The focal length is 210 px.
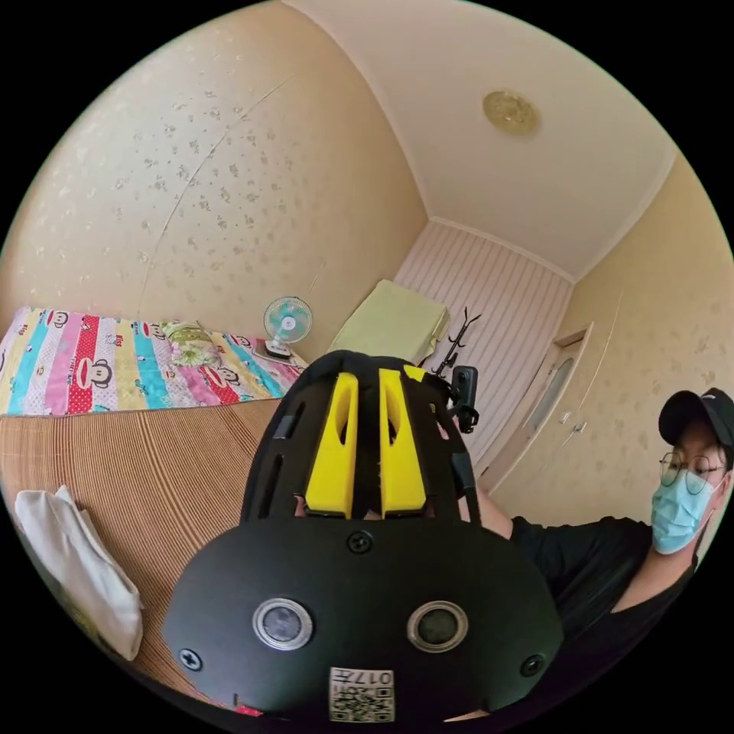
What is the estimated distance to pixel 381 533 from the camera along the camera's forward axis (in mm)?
48

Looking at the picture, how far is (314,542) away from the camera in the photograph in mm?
45

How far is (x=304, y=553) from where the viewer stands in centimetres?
4.3

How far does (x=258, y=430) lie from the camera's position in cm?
88.5

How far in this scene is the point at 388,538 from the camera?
0.047 m

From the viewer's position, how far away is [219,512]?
0.463 meters

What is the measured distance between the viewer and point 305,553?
43 millimetres

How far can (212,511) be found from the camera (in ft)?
1.480
